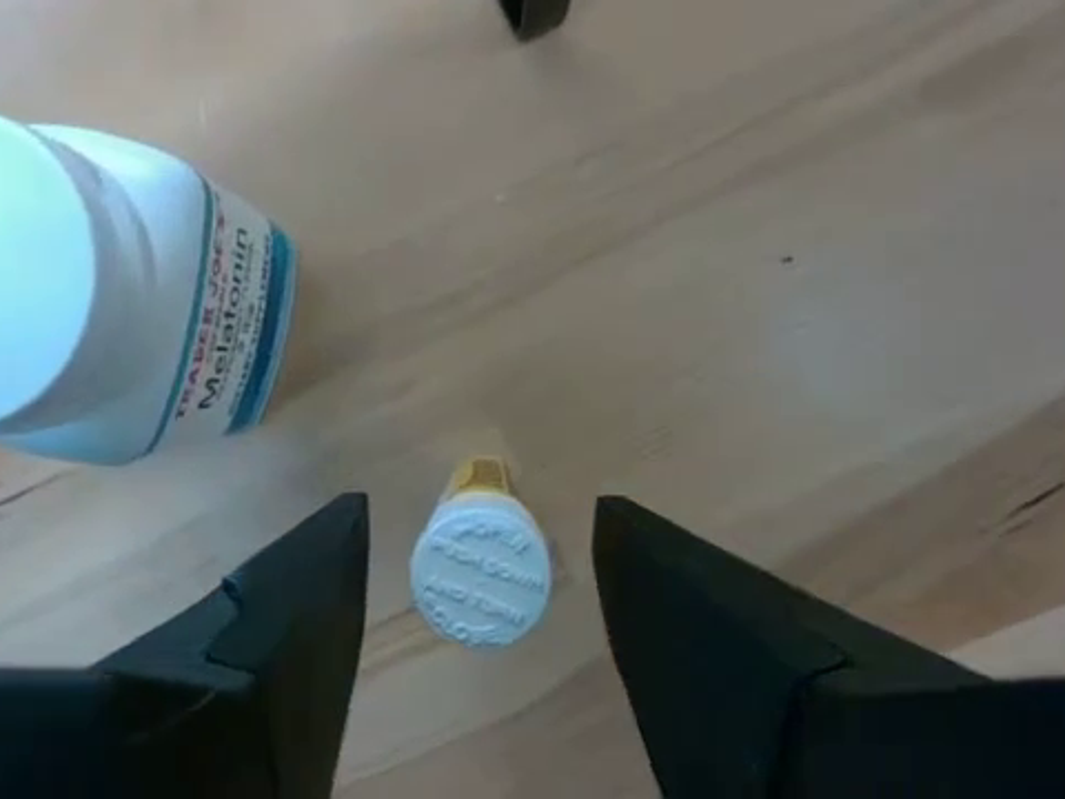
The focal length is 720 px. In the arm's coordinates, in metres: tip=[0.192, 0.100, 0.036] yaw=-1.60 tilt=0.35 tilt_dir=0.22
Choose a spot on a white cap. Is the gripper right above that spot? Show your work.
White cap: at (478, 571)
Where the gripper would land: (495, 531)
Error right in the picture ~ -0.002 m
Error up in the picture ~ -0.005 m
Picture right, in the arm's axes = (cos(yaw), sin(yaw)) = (cos(-1.60), sin(-1.60)) = (-0.029, -1.000)
Picture up, in the arm's axes = (-sin(yaw), cos(yaw)) = (1.000, -0.029)
Move = error right * picture right + error up * picture up = -0.002 * (-0.029, -1.000) + (-0.005) * (1.000, -0.029) = (-0.005, 0.002) m
Target = tip + move = (0.192, 0.100) + (-0.005, 0.002) = (0.187, 0.102) m
Distance to move = sqrt((-0.005)**2 + 0.002**2) = 0.005 m
Lined up (within 0.02 m)? 0.005 < 0.02, so yes
